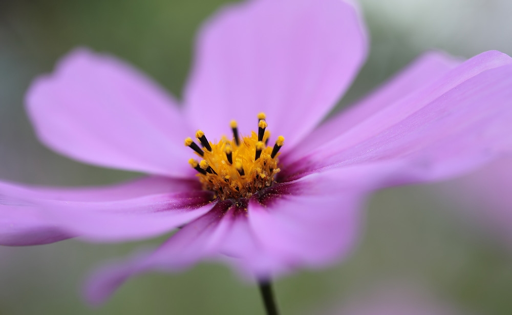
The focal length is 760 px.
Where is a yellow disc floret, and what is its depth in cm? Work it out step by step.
Position in the image: (237, 162)
Opposite edges: (198, 171), (282, 145)
Apparent size = sqrt((282 - 198)^2 + (171 - 145)^2) = 88 px
Actual size ≈ 1.2 cm
Depth = focal length * actual size / apparent size = 760 * 1.2 / 88 = 10.4 cm
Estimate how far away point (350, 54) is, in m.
0.114
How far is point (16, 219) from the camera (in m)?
0.084
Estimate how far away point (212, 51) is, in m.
0.130
